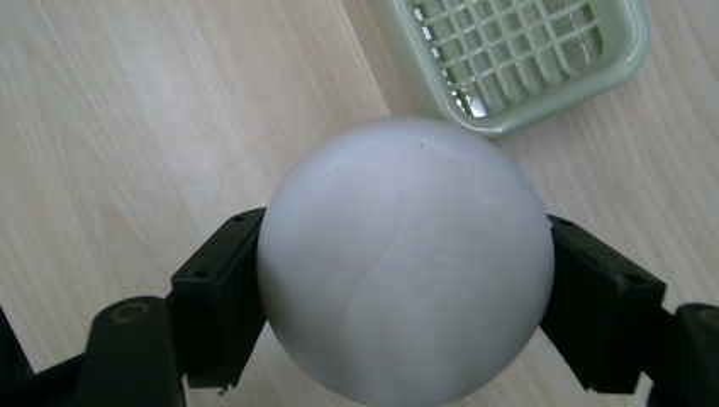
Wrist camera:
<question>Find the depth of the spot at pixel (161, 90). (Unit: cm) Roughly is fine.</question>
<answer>17 centimetres</answer>
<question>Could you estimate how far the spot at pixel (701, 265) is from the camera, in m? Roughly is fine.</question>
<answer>0.17 metres</answer>
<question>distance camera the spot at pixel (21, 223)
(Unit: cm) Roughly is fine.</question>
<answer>18 centimetres</answer>
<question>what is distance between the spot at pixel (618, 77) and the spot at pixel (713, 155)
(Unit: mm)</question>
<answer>79 millimetres</answer>
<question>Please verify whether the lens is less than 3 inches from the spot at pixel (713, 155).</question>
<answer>Nope</answer>
